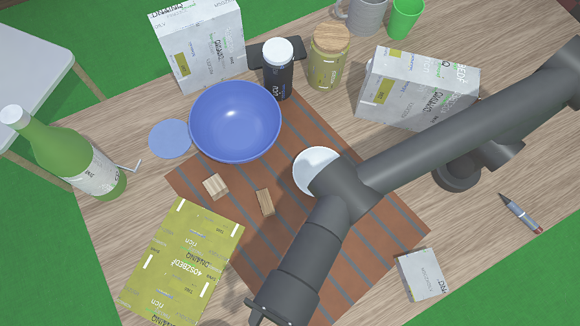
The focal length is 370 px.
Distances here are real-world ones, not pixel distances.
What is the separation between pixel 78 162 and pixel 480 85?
0.872 meters

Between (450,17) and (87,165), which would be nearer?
(87,165)

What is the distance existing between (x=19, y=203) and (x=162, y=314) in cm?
128.9

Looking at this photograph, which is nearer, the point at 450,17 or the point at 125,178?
the point at 125,178

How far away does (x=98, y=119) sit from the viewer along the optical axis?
82.5 centimetres

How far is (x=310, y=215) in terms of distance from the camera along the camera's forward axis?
483 millimetres

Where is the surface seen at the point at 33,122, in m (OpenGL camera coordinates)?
(-0.359, 0.057, -0.515)

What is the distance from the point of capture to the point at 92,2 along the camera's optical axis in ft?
6.467

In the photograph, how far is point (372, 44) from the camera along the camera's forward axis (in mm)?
921

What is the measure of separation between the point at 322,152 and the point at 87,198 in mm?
497

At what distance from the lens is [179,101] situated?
0.847 m

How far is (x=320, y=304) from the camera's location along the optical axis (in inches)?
27.40

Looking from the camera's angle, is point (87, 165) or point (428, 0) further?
point (428, 0)

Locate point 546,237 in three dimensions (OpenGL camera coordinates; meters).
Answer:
(1.095, -0.317, -1.573)

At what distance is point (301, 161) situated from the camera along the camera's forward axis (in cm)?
78.3

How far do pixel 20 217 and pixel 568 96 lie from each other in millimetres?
1864

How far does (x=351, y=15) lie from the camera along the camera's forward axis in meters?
0.890
